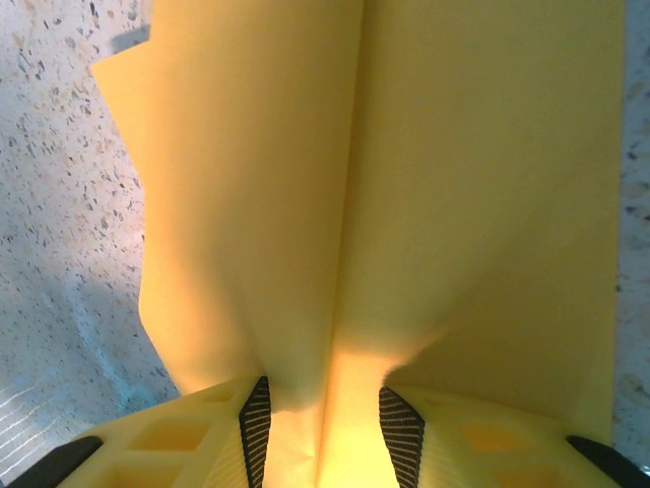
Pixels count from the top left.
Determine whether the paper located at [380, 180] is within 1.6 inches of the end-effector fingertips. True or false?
false
